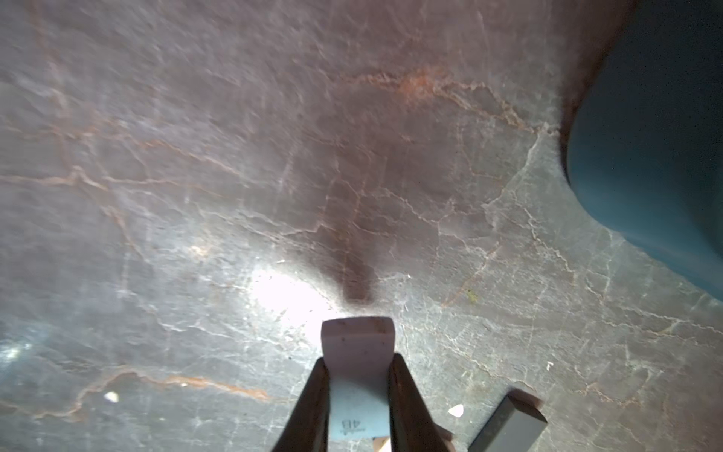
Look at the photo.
Question: Please tell me the depth of the eraser at pixel (357, 344) as seen from the camera. (in mm) Answer in a sentence.
Answer: Relative to the camera, the eraser at pixel (357, 344) sits at a depth of 86 millimetres.

Question: How much extra depth does pixel (116, 33) have over the box wall at pixel (645, 137) (mm)? Answer in a sentence.
Answer: Measured from the camera, pixel (116, 33) sits behind the box wall at pixel (645, 137) by 20 millimetres.

Question: How far is the box wall at pixel (645, 137) located from pixel (526, 362) (mm)? Answer in a sentence.
Answer: Measured in 3D, the distance from the box wall at pixel (645, 137) to pixel (526, 362) is 121 millimetres.

Question: what is distance of pixel (330, 302) to the camera
(in mm) Tell me briefly.
Answer: The scene depth at pixel (330, 302) is 131 millimetres.

Question: Check: pixel (234, 373) nearer than 200 millimetres to camera?
Answer: yes

Question: Is pixel (301, 52) or is pixel (526, 362) the farther one from the camera? Answer in a sentence.
Answer: Looking at pixel (301, 52) and pixel (526, 362), the one further back is pixel (526, 362).

Question: Range to pixel (315, 72) (mm)? Tell me briefly.
Answer: In camera coordinates, pixel (315, 72) has a depth of 107 millimetres.

Question: what is distance of pixel (182, 275) to the camera
(in mm) Tell me briefly.
Answer: From the lens, pixel (182, 275) is about 123 millimetres away.

